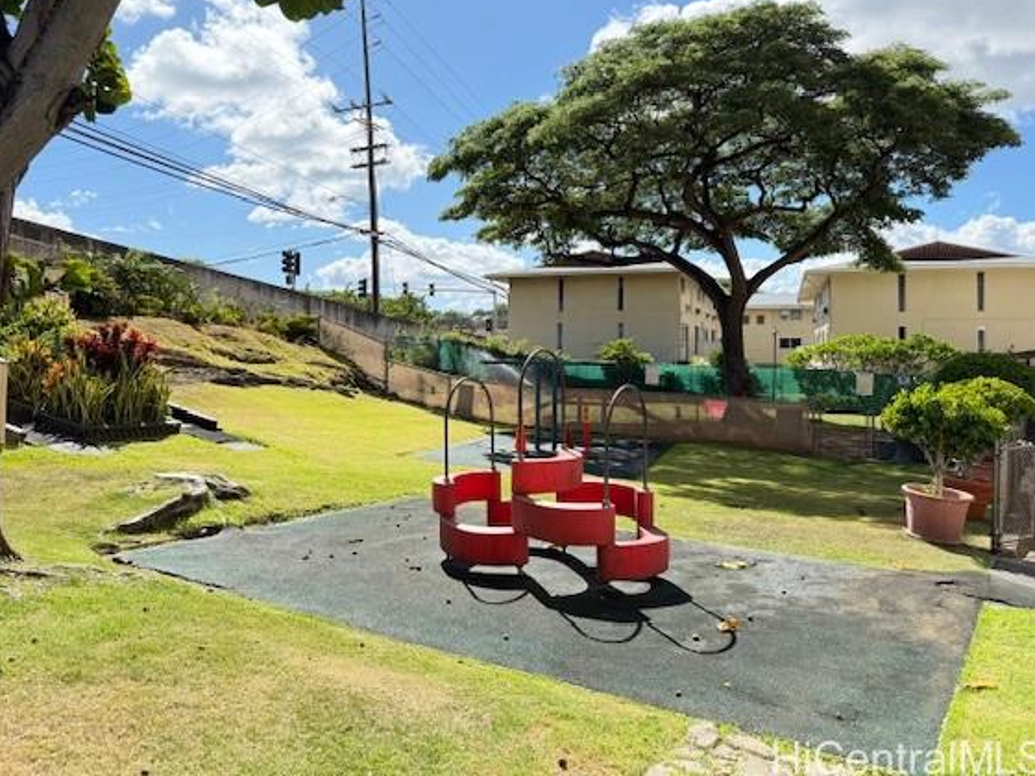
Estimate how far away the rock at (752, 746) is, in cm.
349.9
